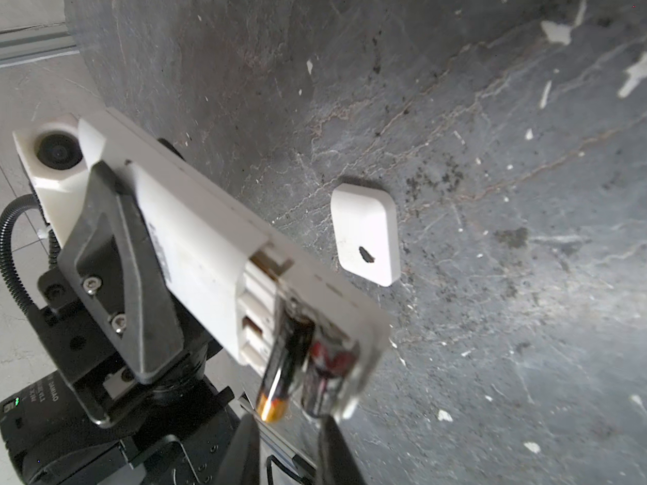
Given a maximum jaw aperture of 1 inch, is the cover plate at (366,230) too wide to be grasped between the jaws? -> yes
In terms of the image's left and right, which way does the cover plate at (366,230) go to reach the remote control? -> left
Is the cover plate at (366,230) supposed to come closer to the camera or go farther from the camera to get to the remote control? -> closer
